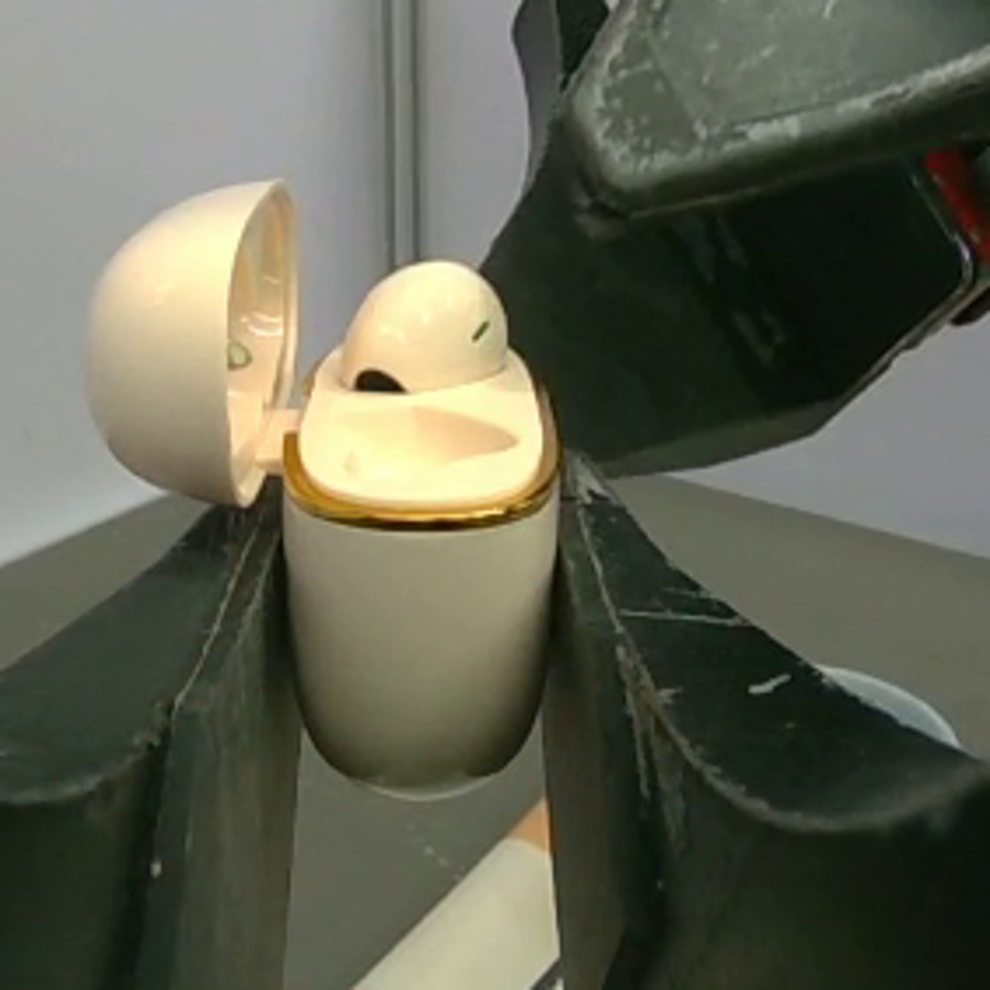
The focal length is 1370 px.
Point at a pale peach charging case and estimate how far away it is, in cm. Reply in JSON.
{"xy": [421, 498], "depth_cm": 11.5}
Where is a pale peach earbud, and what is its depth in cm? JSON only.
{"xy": [432, 323], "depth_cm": 12.9}
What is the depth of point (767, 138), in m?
0.130
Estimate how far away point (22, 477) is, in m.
0.849
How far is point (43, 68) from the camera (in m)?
0.814
